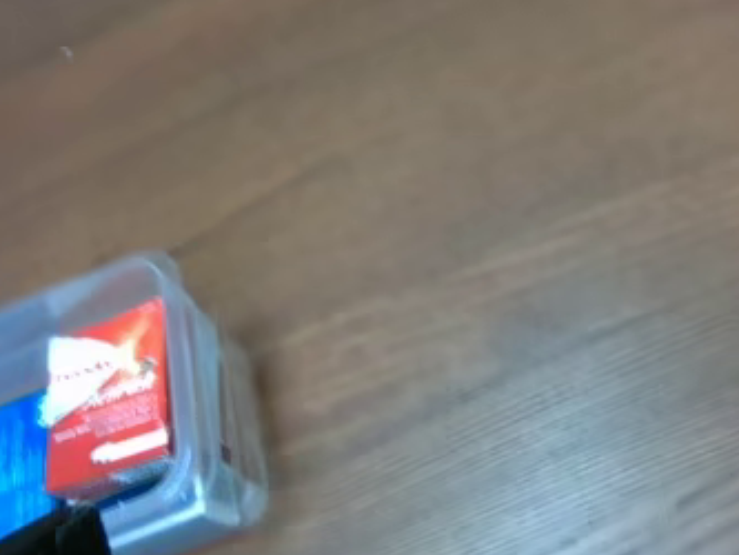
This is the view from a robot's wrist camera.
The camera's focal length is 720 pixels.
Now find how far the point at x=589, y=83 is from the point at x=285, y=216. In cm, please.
21.9
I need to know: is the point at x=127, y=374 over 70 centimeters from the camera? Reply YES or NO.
NO
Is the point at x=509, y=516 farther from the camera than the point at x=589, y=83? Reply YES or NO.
NO
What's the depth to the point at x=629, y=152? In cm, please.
42.6
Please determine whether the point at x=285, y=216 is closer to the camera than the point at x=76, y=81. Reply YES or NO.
YES
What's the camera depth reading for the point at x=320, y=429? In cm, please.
41.2
